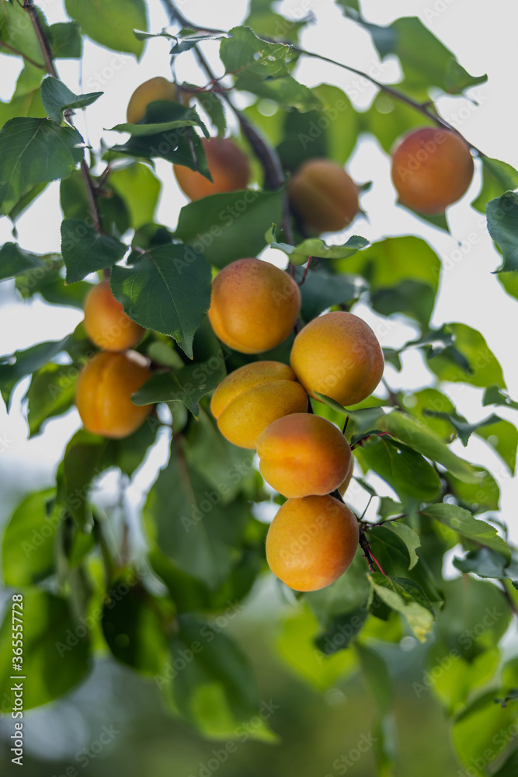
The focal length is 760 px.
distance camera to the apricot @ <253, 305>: 338 millimeters
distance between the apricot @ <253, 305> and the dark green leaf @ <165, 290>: 40 millimeters
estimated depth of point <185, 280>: 343 millimeters
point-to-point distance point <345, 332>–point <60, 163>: 148 millimeters
